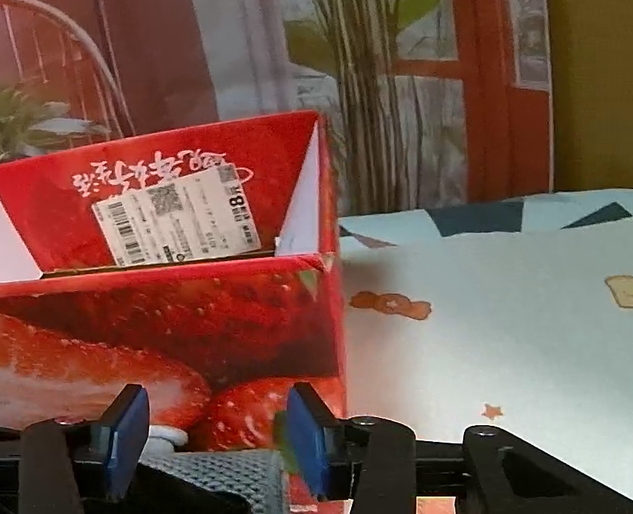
Check the photo: how much farther is the spot at (569, 220) than the spot at (593, 373)?
6.9 inches
What's the distance between the spot at (607, 234) and the spot at (569, 220)?
1.8 inches
I'd like to know the distance between the spot at (410, 93) and the spot at (221, 432).
18.0 inches
the depth at the spot at (410, 93)?
23.2 inches
